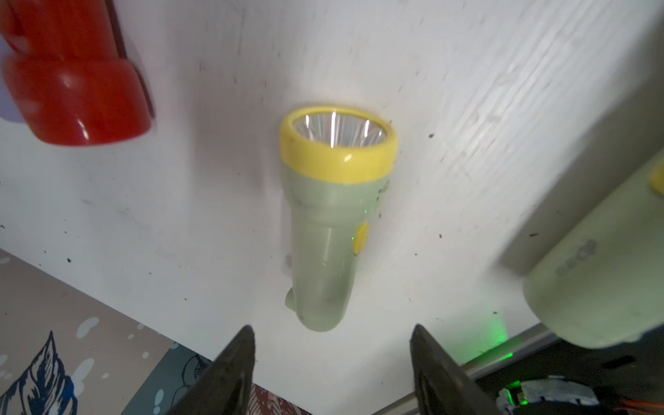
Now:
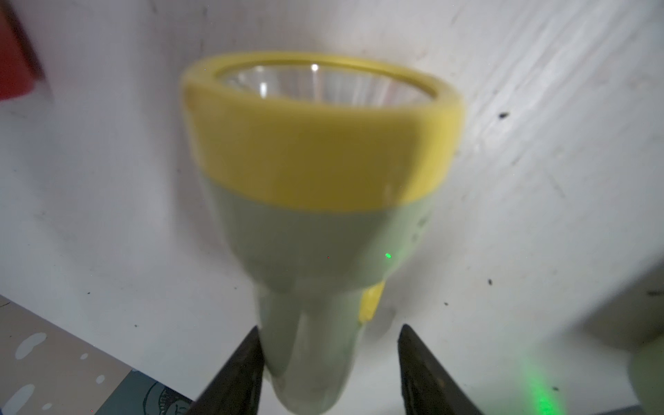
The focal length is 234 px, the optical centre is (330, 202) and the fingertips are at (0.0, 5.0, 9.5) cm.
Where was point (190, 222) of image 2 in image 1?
[244, 208]
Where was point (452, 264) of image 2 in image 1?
[416, 225]
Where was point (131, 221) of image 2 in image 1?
[199, 211]
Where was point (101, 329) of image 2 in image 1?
[153, 306]
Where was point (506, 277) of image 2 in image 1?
[449, 232]
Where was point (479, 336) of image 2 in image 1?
[440, 276]
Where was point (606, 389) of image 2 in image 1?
[521, 309]
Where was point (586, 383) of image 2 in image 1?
[510, 305]
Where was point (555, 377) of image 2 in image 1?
[493, 303]
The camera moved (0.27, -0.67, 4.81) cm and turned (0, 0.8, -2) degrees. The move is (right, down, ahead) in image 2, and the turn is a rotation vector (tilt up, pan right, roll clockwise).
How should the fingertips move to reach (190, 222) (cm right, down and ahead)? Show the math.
Match in image 1: (244, 208)
Lens distortion: small
Corrected for the turn = (244, 208) rotated by (0, -0.8, 2) degrees = (240, 205)
Disparity in x = 240 - 190 = 50 px
Pixels from centre = 240 - 330 = -90 px
Depth = (focal length * move right - pixels from centre * move ahead) / disparity = (234 * 0.27 - (-90) * 4.81) / 50 = (63.18 - (-432.9)) / 50 = 496.08 / 50 = 9.9 cm
Right of the camera = (x - centre x) * depth / focal length = (190 - 330) * 9.9 / 234 = -5.9 cm
Down from the camera = (y - centre y) * depth / focal length = (222 - 202) * 9.9 / 234 = 0.8 cm
Offset = (right, down, depth) - fingertips = (-5.9, 0.8, 9.9) - (0.0, 5.0, 9.5) = (-5.9, -4.2, 0.4) cm
Between the fingers? no
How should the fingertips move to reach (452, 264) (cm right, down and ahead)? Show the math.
Match in image 1: (416, 225)
Lens distortion: small
Corrected for the turn = (416, 225) rotated by (0, -0.8, 2) degrees = (411, 228)
Disparity in x = 411 - 452 = -41 px
Pixels from centre = 411 - 330 = 81 px
Depth = (focal length * move right - pixels from centre * move ahead) / disparity = (234 * 0.27 - 81 * 4.81) / (-41) = (63.18 - 389.61) / (-41) = -326.43 / (-41) = 8.0 cm
Right of the camera = (x - centre x) * depth / focal length = (452 - 330) * 8.0 / 234 = 4.2 cm
Down from the camera = (y - centre y) * depth / focal length = (264 - 202) * 8.0 / 234 = 2.1 cm
Offset = (right, down, depth) - fingertips = (4.2, 2.1, 8.0) - (0.0, 5.0, 9.5) = (4.2, -2.9, -1.5) cm
Between the fingers? no
